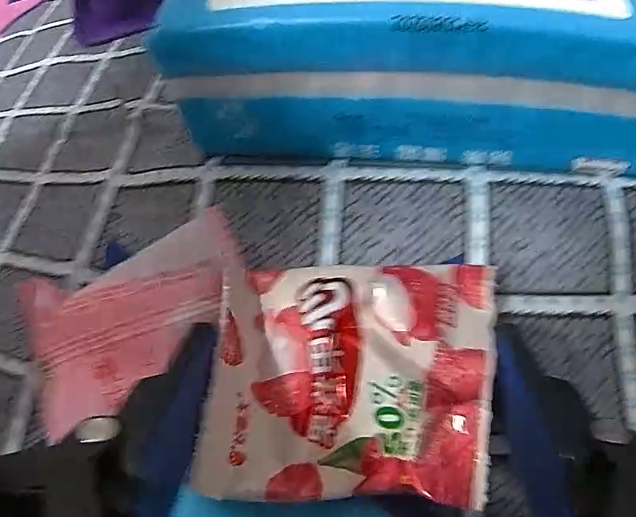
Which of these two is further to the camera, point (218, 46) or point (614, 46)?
point (218, 46)

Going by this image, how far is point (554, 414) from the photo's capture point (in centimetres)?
7.8

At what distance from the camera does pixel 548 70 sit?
10.6cm

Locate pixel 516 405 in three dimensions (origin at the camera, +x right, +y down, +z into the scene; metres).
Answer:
(0.039, 0.030, 0.091)

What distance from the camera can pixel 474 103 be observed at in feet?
0.400

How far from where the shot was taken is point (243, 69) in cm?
12.7

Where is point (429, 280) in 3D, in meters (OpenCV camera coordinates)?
(0.027, 0.006, 0.117)

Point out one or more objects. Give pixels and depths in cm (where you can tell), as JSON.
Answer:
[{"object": "strawberry candy packet", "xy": [352, 383], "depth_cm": 10.8}, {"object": "pink wrapper", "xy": [105, 342]}]

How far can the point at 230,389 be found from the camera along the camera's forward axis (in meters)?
0.108

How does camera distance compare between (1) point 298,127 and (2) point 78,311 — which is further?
(1) point 298,127

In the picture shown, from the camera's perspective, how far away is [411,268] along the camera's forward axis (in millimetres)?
119

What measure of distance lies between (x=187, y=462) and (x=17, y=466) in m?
0.035

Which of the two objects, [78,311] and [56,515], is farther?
[78,311]

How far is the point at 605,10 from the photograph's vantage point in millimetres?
94

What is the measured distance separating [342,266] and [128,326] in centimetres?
5.7

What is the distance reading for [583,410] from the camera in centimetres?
7.7

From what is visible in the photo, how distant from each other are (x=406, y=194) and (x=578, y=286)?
56 millimetres

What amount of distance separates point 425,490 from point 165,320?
73 millimetres
